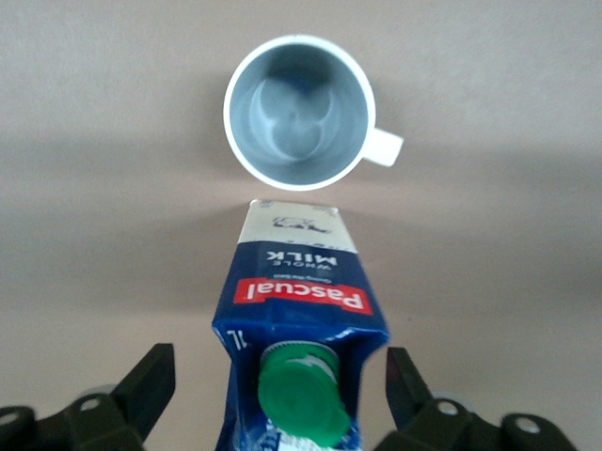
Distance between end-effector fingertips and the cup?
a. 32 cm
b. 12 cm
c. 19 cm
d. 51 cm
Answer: c
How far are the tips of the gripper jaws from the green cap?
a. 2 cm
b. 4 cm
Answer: b
